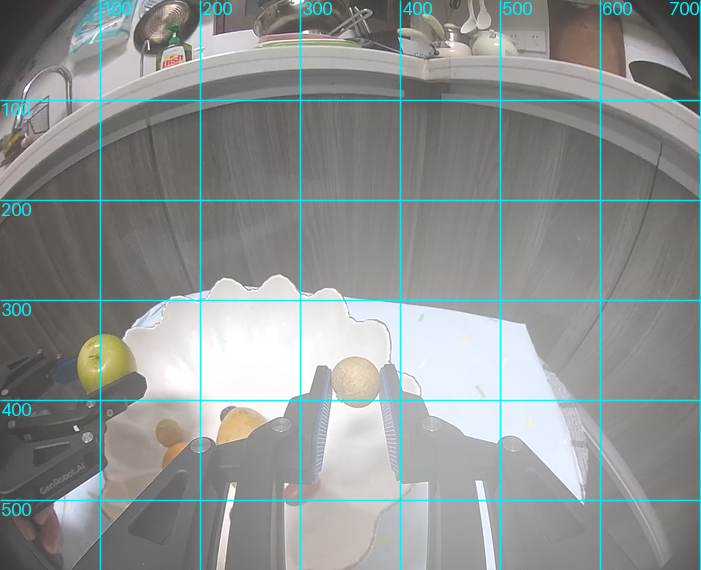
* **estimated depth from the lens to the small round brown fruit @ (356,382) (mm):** 107
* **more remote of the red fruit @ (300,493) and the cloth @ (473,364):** cloth
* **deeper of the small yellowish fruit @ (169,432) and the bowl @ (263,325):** bowl
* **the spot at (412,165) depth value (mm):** 441
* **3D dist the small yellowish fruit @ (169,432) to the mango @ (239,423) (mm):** 78
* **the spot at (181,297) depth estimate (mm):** 245
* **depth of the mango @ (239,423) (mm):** 177
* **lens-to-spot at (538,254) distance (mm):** 287
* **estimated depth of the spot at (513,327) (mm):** 301
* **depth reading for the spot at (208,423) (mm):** 208
